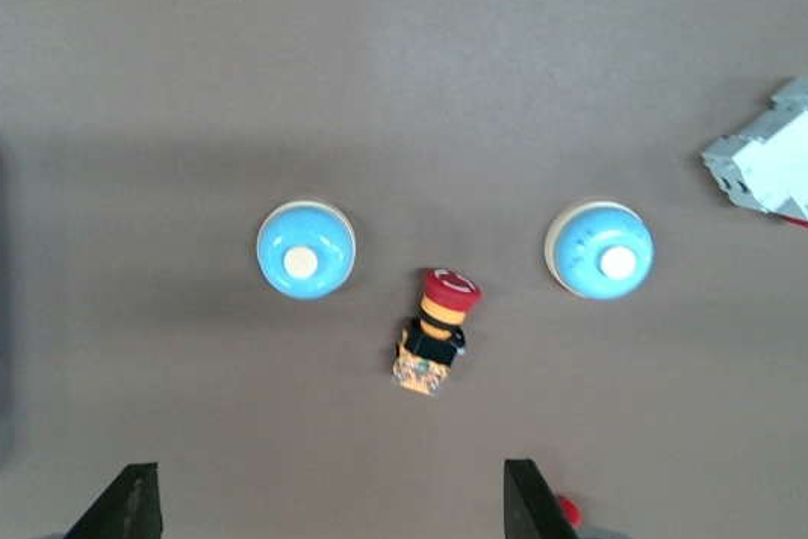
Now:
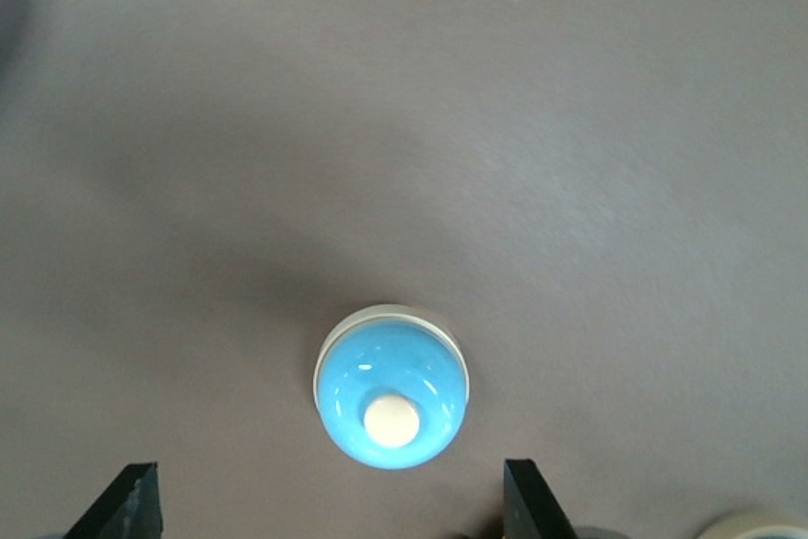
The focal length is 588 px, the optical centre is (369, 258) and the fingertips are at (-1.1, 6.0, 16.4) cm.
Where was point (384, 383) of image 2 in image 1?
[288, 244]
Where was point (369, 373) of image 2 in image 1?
[280, 243]
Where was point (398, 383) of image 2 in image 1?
[296, 241]
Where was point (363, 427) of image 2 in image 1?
[290, 273]
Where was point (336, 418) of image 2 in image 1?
[273, 275]
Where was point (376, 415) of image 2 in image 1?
[291, 263]
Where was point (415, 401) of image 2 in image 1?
[308, 246]
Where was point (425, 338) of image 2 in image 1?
[306, 210]
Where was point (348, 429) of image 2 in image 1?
[284, 279]
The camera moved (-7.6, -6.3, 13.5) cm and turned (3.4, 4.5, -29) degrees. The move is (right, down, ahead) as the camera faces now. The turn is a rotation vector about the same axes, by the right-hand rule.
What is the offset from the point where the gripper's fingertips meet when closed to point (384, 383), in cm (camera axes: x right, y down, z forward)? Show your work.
Same point in image 1: (288, 244)
Lens distortion: small
With the camera's turn undone = (288, 244) rotated by (-3.4, -4.5, 29) degrees = (251, 228)
Parallax in y = 228 - 383 = -155 px
Pixels from centre = 228 - 258 = -30 px
Depth = (focal length * move down - pixels from centre * move ahead) / parallax = (588 * (-6.3) - (-30) * 13.5) / (-155) = (-3704.4 - (-405)) / (-155) = -3299.4 / (-155) = 21.3 cm
Right of the camera = (x - centre x) * depth / focal length = (384 - 369) * 21.3 / 588 = 0.5 cm
Down from the camera = (y - centre y) * depth / focal length = (383 - 258) * 21.3 / 588 = 4.5 cm
From the fingertips = (right, down, depth) - fingertips = (0.5, 4.5, 21.3) - (-1.1, 6.0, 16.4) = (1.6, -1.5, 4.9) cm
Between the fingers? no
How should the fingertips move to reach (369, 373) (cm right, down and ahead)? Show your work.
Same point in image 1: (280, 243)
Lens distortion: small
With the camera's turn undone = (280, 243) rotated by (-3.4, -4.5, 29) degrees = (244, 223)
Parallax in y = 223 - 373 = -150 px
Pixels from centre = 223 - 258 = -35 px
Depth = (focal length * move down - pixels from centre * move ahead) / parallax = (588 * (-6.3) - (-35) * 13.5) / (-150) = (-3704.4 - (-472.5)) / (-150) = -3231.9 / (-150) = 21.5 cm
Right of the camera = (x - centre x) * depth / focal length = (369 - 369) * 21.5 / 588 = 0.0 cm
Down from the camera = (y - centre y) * depth / focal length = (373 - 258) * 21.5 / 588 = 4.2 cm
From the fingertips = (right, down, depth) - fingertips = (0.0, 4.2, 21.5) - (-1.1, 6.0, 16.4) = (1.1, -1.8, 5.1) cm
Between the fingers? no
